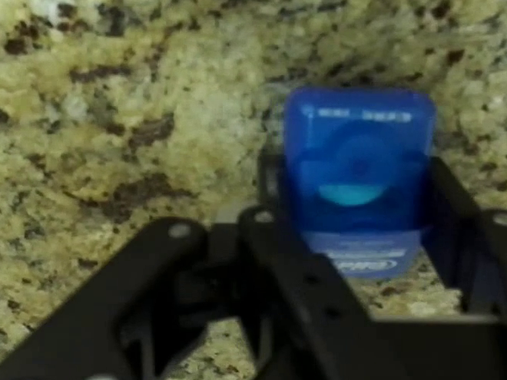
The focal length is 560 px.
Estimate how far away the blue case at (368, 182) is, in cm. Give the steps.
Actual size: about 3.8 cm
Edges: (284, 178), (423, 186)
Size in pixels = sqrt((423 - 284)^2 + (186 - 178)^2) = 139 px
Depth = focal length * actual size / size in pixels = 560 * 3.8 / 139 = 15.3 cm
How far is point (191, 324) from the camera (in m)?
0.117
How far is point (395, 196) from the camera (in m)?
0.151
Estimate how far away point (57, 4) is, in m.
0.154
